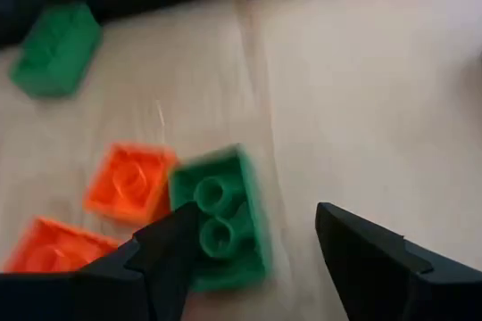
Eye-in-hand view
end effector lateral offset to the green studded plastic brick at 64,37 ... 11.9 centimetres left.
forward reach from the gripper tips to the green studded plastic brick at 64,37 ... 10.3 centimetres.
